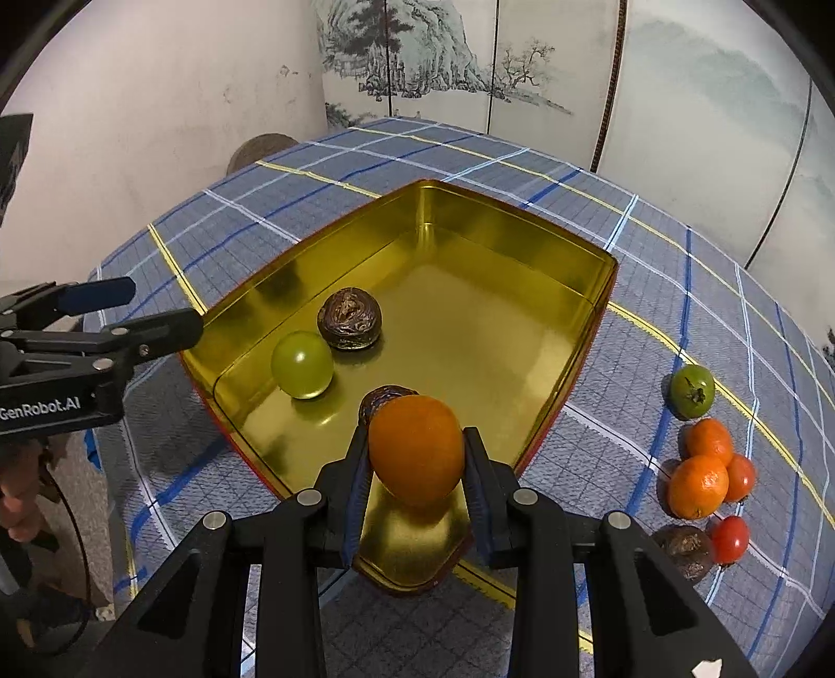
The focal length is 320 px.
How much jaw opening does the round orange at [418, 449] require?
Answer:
about 3.1 cm
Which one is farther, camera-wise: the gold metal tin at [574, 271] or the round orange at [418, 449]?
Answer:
the gold metal tin
